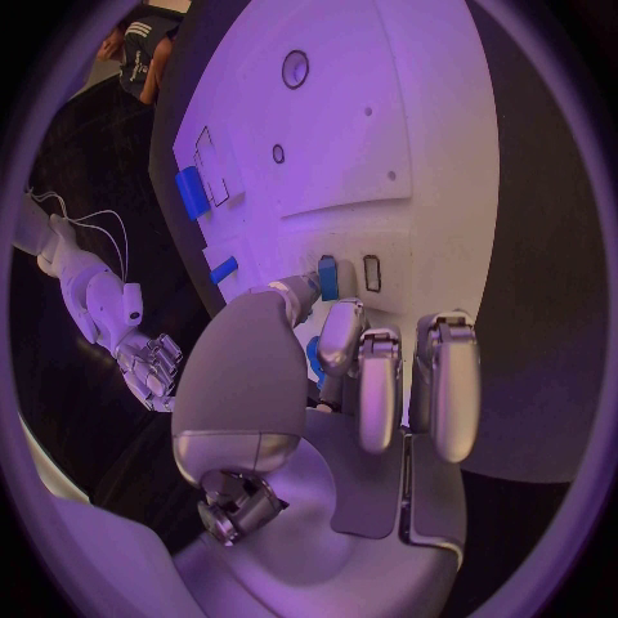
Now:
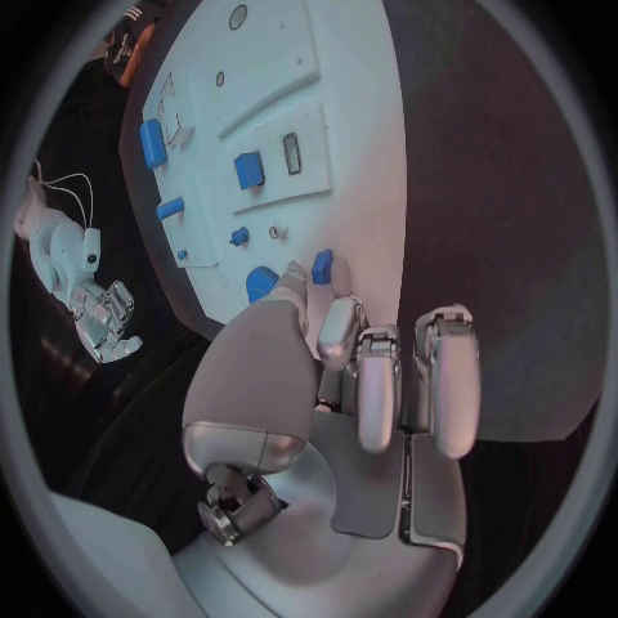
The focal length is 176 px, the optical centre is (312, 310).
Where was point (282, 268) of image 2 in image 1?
hidden
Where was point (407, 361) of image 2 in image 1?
hidden
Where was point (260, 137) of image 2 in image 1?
[333, 238]
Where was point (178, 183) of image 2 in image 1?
[227, 238]
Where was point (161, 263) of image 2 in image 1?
[204, 290]
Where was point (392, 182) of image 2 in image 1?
[458, 311]
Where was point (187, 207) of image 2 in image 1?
[240, 266]
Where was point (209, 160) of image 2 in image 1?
[266, 232]
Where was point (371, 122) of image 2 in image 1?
[452, 257]
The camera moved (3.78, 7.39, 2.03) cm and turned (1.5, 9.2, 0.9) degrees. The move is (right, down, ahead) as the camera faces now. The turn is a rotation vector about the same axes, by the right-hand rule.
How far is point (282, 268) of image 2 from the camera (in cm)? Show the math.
Match in image 1: hidden, so can't triangulate
Estimated depth ≈ 18.5 cm
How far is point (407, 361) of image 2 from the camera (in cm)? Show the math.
Match in image 1: hidden, so can't triangulate
Estimated depth ≈ 16.7 cm
